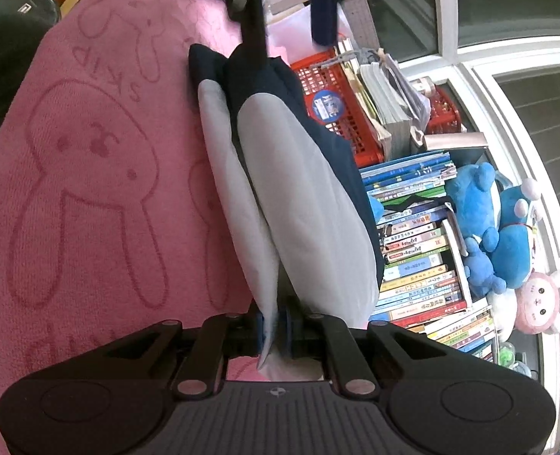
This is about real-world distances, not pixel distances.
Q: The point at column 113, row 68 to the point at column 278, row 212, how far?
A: 111 millimeters.
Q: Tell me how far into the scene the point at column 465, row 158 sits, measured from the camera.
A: 549 millimeters.
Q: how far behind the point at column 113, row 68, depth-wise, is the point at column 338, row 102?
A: 516 millimeters.
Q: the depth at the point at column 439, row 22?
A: 588 millimeters.
